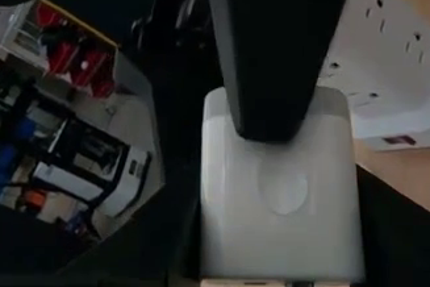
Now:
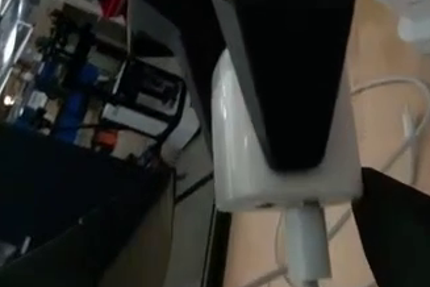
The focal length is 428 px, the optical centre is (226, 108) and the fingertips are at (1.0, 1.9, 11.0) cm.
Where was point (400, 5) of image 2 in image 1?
[354, 104]
